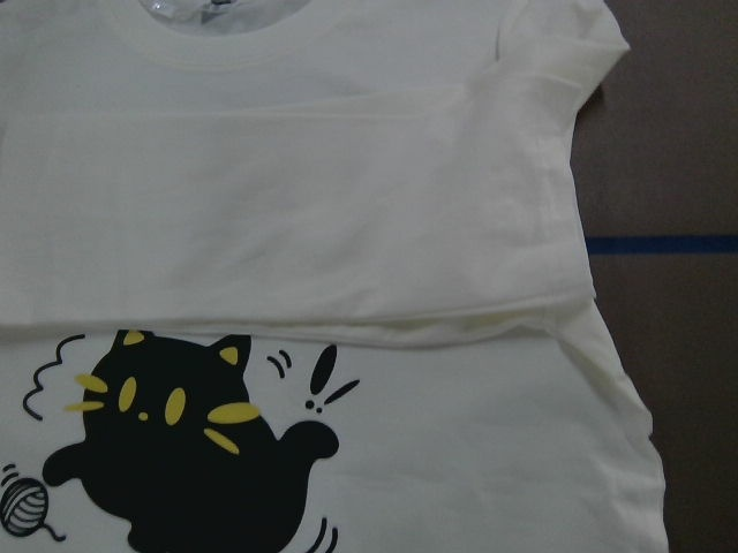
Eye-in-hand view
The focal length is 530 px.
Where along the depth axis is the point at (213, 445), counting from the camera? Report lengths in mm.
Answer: 280 mm
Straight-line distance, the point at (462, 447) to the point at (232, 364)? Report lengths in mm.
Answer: 129 mm
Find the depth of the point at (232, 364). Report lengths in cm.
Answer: 29.1 cm
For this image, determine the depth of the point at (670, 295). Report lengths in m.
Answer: 0.267 m
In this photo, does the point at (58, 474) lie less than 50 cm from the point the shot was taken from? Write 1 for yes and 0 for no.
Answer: 1
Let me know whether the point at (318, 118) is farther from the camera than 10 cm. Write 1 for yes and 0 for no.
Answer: 1
